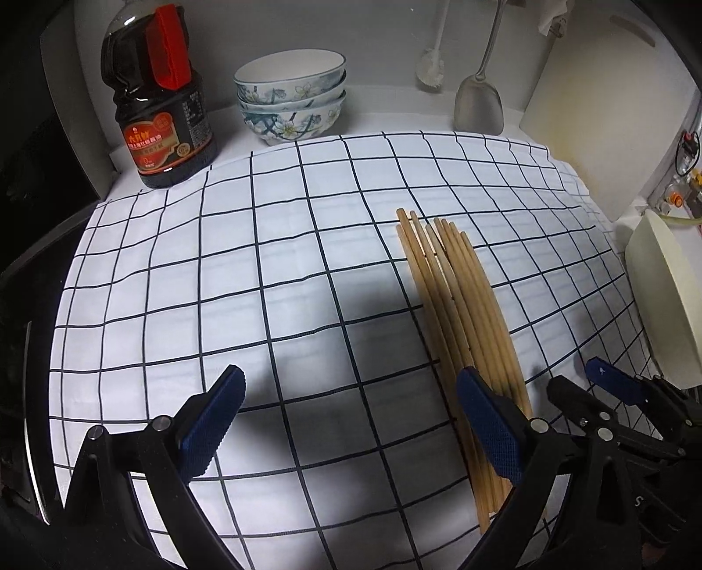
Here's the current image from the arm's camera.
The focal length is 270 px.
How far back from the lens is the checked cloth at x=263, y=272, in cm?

The depth is 18.2 centimeters.

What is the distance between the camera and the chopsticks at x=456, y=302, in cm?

It's about 18.0 centimeters away.

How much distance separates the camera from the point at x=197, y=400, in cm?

7.9 centimeters.

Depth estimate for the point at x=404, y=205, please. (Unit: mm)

Estimated at 226 millimeters.

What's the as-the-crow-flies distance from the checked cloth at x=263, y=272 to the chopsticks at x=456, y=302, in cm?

Around 13.8 centimeters, point to point.

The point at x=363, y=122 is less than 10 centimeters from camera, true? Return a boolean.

false

